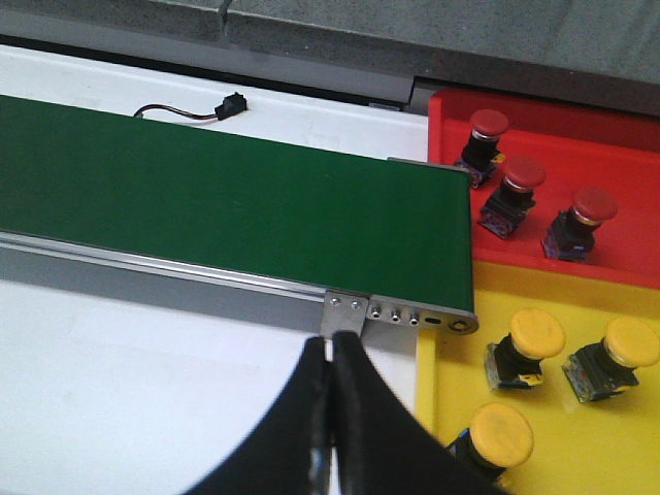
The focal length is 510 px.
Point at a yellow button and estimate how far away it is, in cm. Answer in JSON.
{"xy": [500, 432], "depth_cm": 30.8}
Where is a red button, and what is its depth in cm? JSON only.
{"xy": [491, 123], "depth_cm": 49.7}
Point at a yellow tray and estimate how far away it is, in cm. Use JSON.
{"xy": [596, 448], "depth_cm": 38.1}
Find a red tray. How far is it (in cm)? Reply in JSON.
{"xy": [603, 149], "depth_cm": 60.4}
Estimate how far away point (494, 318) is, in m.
0.447
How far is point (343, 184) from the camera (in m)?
0.441
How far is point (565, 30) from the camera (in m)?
0.593
